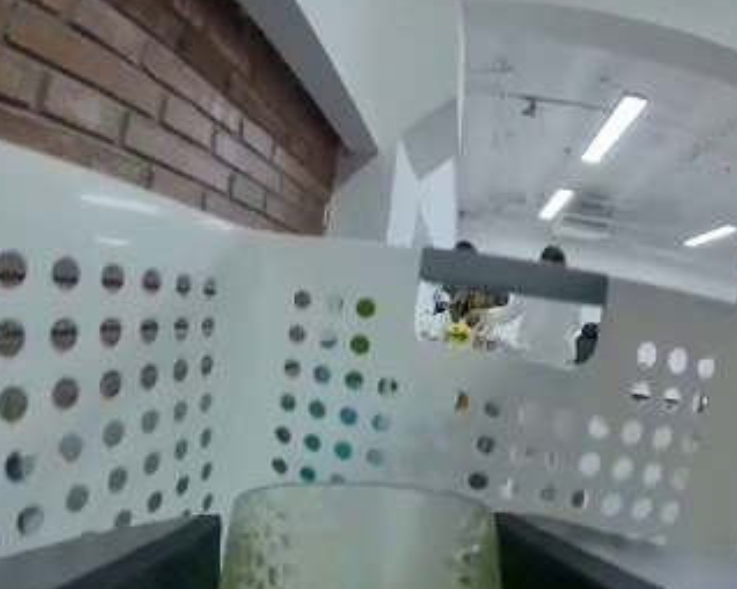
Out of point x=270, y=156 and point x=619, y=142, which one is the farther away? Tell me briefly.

Of point x=270, y=156 and point x=619, y=142, the more distant from the viewpoint is point x=619, y=142.

